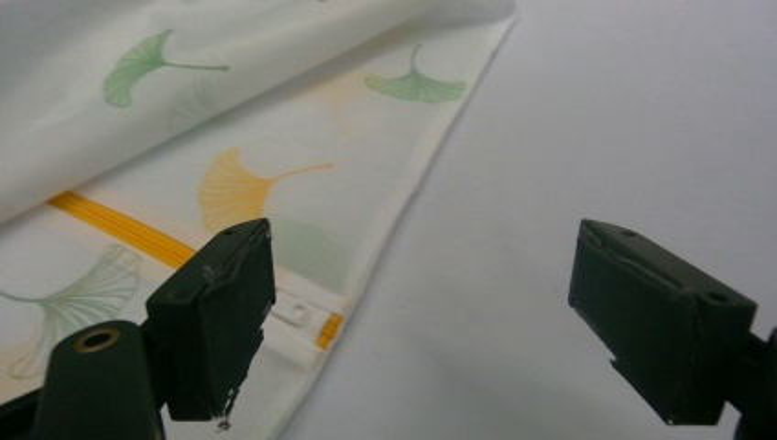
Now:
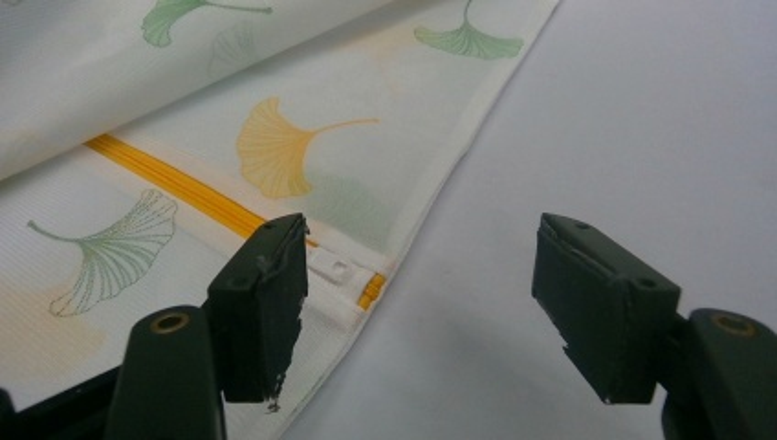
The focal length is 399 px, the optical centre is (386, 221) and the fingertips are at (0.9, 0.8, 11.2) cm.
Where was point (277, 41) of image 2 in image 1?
[235, 95]
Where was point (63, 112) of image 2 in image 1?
[25, 173]
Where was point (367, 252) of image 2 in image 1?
[325, 293]
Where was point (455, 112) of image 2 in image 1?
[405, 154]
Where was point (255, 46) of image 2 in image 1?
[214, 101]
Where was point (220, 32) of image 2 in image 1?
[180, 90]
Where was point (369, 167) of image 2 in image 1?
[325, 212]
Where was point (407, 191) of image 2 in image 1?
[362, 233]
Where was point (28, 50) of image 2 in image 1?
out of view
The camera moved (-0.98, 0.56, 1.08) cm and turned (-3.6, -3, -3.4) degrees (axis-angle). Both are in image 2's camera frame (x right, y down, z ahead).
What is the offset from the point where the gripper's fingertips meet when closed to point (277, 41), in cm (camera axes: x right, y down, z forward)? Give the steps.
Same point in image 1: (235, 95)
Lens distortion: small
Corrected for the turn = (235, 95) rotated by (3.6, 3, 3.4) degrees = (264, 61)
Shift in y = 61 − 41 = 20 px
Pixels from centre = 61 − 221 = -160 px
Depth = (focal length × move down − pixels from centre × move ahead) ÷ shift = (399 × 0.56 − (-160) × 1.08) ÷ 20 = (223.44 − (-172.8)) ÷ 20 = 396.24 ÷ 20 = 19.8 cm
Right of the camera = (x − centre x) × depth ÷ focal length = (277 − 386) × 19.8 ÷ 399 = -5.4 cm
Down from the camera = (y − centre y) × depth ÷ focal length = (41 − 221) × 19.8 ÷ 399 = -8.9 cm
Offset = (right, down, depth) − fingertips = (-5.4, -8.9, 19.8) − (0.9, 0.8, 11.2) = (-6.3, -9.7, 8.6) cm
If I closed now, would that point be between the fingertips? no
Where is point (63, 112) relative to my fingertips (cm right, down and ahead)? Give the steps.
Same point in image 1: (25, 173)
Lens distortion: small
Corrected for the turn = (25, 173) rotated by (3.6, 3, 3.4) degrees = (62, 130)
Shift in y = 130 − 112 = 18 px
Pixels from centre = 130 − 221 = -91 px
Depth = (focal length × move down − pixels from centre × move ahead) ÷ shift = (399 × 0.56 − (-91) × 1.08) ÷ 18 = (223.44 − (-98.28)) ÷ 18 = 321.72 ÷ 18 = 17.9 cm
Right of the camera ≈ -14.7 cm
Down from the camera ≈ -4.9 cm
Offset = (right, down, depth) − fingertips = (-14.7, -4.9, 17.9) − (0.9, 0.8, 11.2) = (-15.6, -5.7, 6.7) cm
If I closed now, would that point be between the fingertips? no
